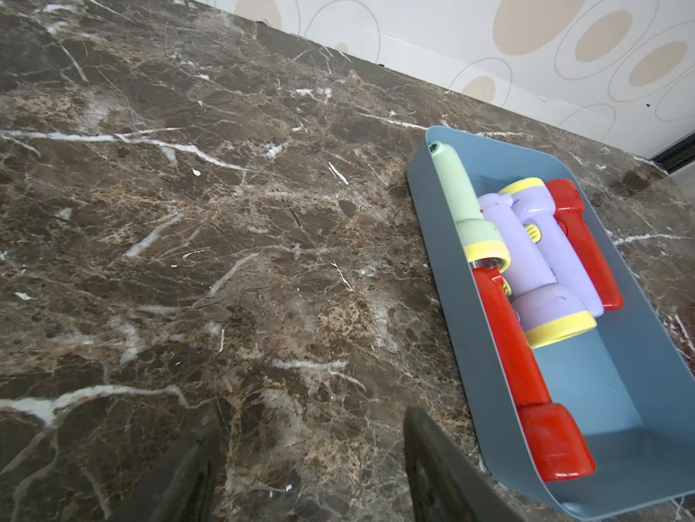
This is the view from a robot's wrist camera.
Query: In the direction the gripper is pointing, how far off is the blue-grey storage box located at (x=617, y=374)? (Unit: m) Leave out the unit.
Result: 0.122
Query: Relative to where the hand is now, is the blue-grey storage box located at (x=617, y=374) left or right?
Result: right
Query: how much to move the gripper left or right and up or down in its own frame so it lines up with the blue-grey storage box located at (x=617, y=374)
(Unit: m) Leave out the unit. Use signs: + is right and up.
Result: (0.266, -0.109)
